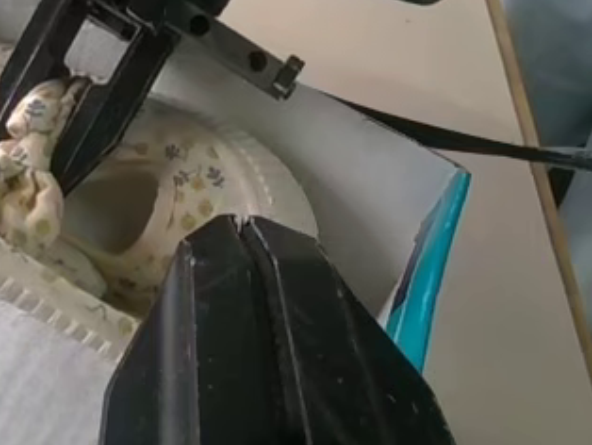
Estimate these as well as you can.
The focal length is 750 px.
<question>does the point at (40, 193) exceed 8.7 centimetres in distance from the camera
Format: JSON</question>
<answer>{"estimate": true}</answer>
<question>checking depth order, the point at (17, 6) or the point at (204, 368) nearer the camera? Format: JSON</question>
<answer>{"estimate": "point at (204, 368)"}</answer>
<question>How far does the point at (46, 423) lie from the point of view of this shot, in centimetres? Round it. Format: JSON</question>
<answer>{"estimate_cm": 12}</answer>
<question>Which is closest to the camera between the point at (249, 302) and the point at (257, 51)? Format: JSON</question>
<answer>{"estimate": "point at (249, 302)"}</answer>
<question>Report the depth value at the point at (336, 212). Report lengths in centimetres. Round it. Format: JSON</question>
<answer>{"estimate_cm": 26}</answer>
